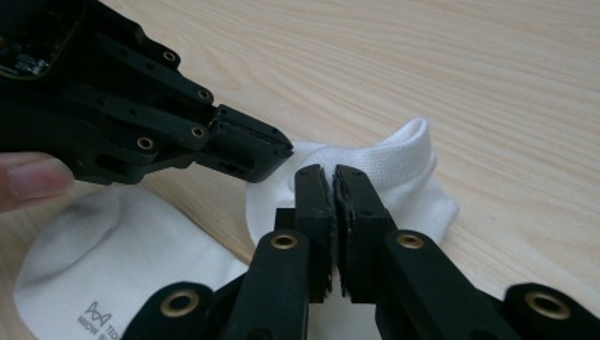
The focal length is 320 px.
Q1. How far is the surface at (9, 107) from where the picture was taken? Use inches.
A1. 3.5 in

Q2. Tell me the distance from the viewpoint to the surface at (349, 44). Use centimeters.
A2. 25.9 cm

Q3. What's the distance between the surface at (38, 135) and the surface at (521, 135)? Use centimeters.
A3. 23.4 cm

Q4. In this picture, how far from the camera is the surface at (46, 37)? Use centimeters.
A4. 9.8 cm

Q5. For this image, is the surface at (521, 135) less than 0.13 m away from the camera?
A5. no

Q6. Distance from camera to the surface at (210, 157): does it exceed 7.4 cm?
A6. yes

